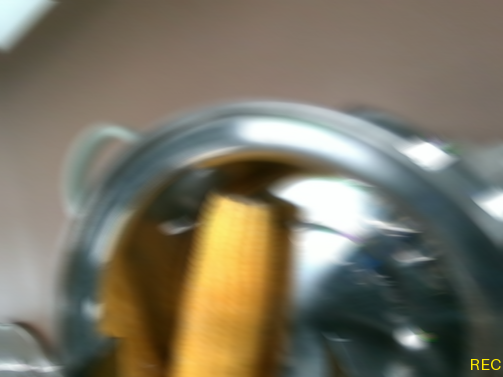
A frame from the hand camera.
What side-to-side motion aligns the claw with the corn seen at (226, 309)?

0.003 m left

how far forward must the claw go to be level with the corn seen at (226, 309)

0.035 m

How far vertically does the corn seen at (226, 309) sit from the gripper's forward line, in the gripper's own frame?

0.005 m up

